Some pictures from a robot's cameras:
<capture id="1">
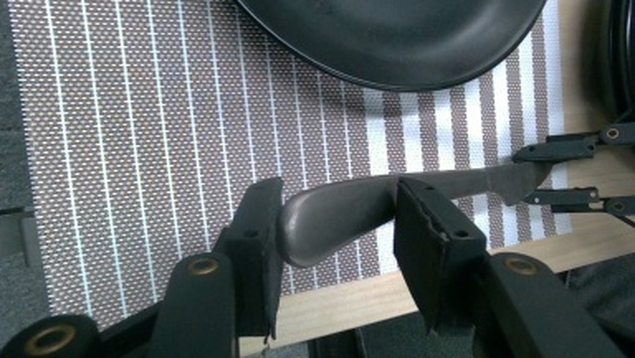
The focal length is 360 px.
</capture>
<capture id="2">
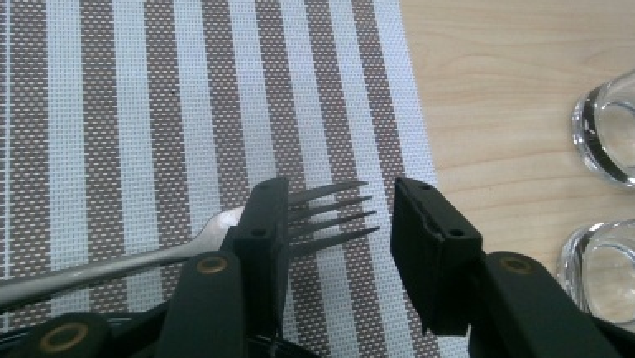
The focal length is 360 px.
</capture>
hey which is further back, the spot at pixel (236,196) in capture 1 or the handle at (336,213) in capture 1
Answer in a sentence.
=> Checking the spot at pixel (236,196) in capture 1 against the handle at (336,213) in capture 1, the farther from the camera turns out to be the spot at pixel (236,196) in capture 1.
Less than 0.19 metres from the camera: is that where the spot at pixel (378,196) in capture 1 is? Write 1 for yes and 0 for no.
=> 1
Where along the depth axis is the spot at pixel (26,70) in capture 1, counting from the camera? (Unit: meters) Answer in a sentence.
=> From where the picture was taken, the spot at pixel (26,70) in capture 1 is about 0.139 metres away.
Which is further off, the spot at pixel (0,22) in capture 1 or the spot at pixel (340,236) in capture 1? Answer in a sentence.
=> Between the spot at pixel (0,22) in capture 1 and the spot at pixel (340,236) in capture 1, the object deeper in the scene is the spot at pixel (0,22) in capture 1.
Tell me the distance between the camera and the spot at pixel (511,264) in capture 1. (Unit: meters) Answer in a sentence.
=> The camera sees the spot at pixel (511,264) in capture 1 at a depth of 0.070 metres.
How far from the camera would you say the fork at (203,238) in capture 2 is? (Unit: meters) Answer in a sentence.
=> The camera sees the fork at (203,238) in capture 2 at a depth of 0.130 metres.
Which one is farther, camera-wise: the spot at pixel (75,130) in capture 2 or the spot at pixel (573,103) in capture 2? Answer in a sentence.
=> Comparing the spot at pixel (573,103) in capture 2 and the spot at pixel (75,130) in capture 2, the more distant object is the spot at pixel (573,103) in capture 2.
